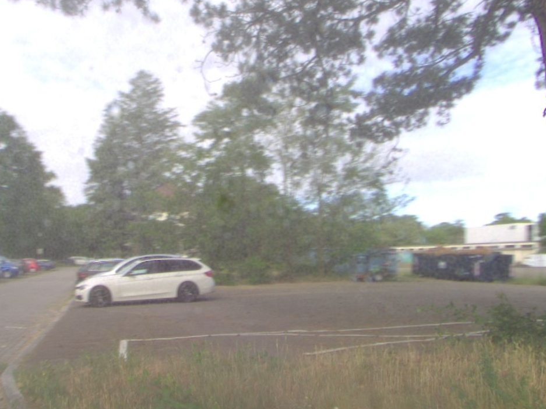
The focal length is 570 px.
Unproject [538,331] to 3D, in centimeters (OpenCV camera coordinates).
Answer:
(332, 158, 781)

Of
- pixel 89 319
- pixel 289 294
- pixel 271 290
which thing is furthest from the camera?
pixel 271 290

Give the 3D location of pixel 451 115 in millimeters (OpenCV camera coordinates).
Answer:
(3594, -1729, 12777)

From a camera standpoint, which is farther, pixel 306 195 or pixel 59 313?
pixel 306 195

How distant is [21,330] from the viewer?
11.8 m

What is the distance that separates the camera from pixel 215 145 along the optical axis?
28.6 meters

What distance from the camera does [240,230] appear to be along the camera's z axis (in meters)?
28.5

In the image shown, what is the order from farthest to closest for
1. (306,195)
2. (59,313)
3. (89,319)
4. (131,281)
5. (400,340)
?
(306,195), (131,281), (59,313), (89,319), (400,340)

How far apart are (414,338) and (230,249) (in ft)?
68.9

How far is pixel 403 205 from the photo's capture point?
29.6m

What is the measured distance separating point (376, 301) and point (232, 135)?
1143 centimetres

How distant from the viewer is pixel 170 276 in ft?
58.8

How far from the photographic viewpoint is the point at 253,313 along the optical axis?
1443 centimetres

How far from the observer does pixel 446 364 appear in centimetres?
695

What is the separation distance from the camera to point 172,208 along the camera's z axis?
25.9 metres

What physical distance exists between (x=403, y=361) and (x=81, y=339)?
233 inches

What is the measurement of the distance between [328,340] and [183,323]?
3791 millimetres

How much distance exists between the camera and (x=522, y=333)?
7.81 m

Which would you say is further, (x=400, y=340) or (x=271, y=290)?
(x=271, y=290)

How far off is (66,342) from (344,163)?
2490 cm

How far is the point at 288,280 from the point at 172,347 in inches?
783

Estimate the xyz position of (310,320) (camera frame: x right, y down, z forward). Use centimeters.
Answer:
(79, 244, 1259)

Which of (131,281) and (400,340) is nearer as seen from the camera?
(400,340)
